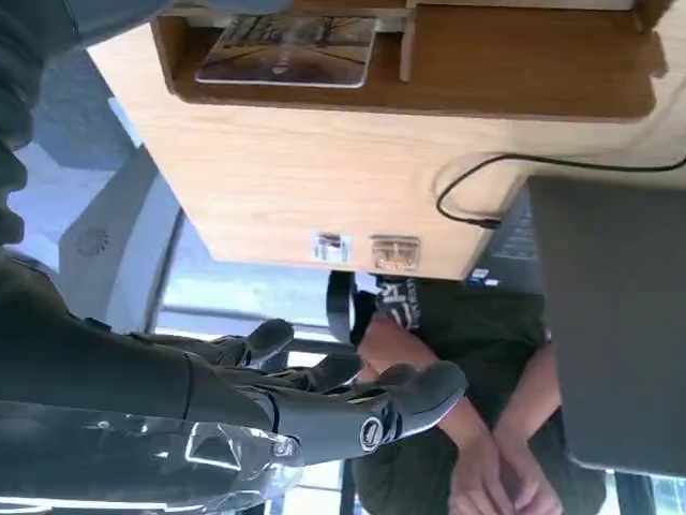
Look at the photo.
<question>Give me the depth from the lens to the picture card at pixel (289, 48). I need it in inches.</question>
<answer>6.2 inches.</answer>
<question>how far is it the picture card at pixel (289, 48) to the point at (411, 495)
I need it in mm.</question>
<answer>811 millimetres.</answer>
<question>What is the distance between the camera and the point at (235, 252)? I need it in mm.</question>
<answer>664 millimetres.</answer>
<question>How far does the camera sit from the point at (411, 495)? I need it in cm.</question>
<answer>79.6 centimetres.</answer>
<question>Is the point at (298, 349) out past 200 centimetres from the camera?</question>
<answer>Yep.</answer>
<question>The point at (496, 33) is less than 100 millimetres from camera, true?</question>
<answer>Nope.</answer>
